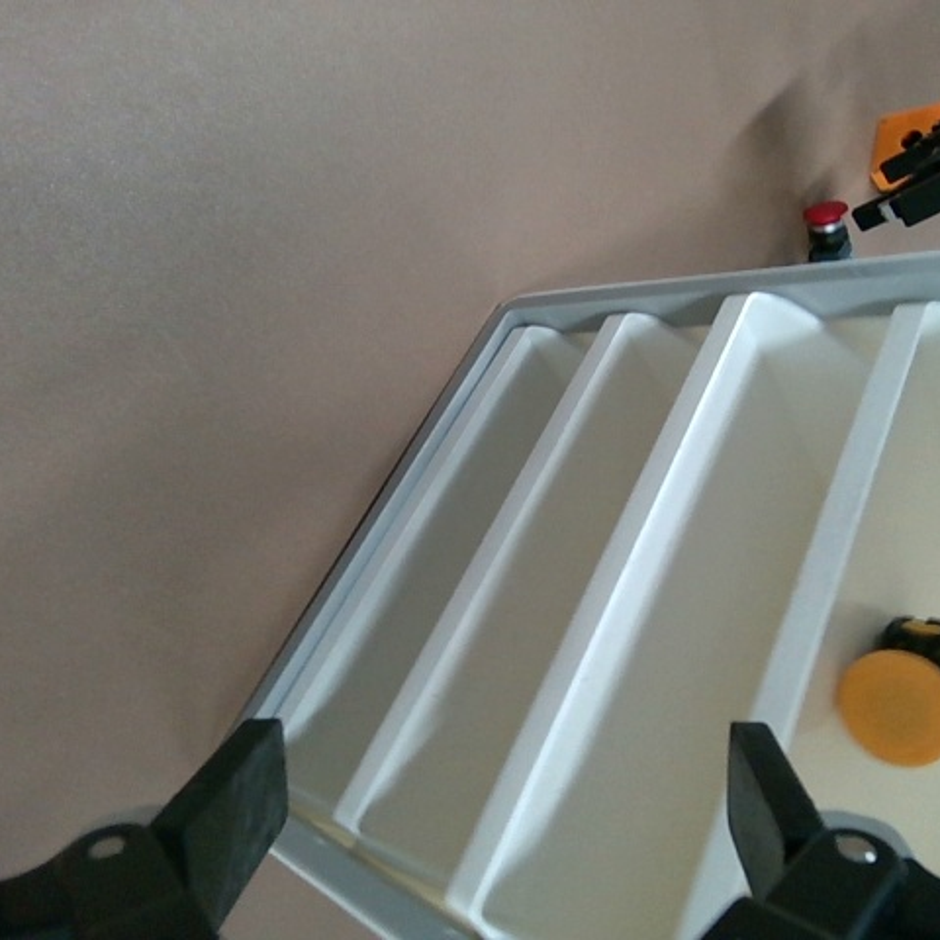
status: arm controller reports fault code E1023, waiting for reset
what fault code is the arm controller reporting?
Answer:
E1023
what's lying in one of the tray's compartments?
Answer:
a round yellow-orange piece with a black part behind it is in one of the compartments.
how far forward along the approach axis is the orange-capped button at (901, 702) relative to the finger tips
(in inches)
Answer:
4.0 in
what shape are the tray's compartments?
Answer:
they're long, narrow, straight channels.
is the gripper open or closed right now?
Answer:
it's open
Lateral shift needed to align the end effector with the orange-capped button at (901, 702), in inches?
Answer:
Right 5.2 in
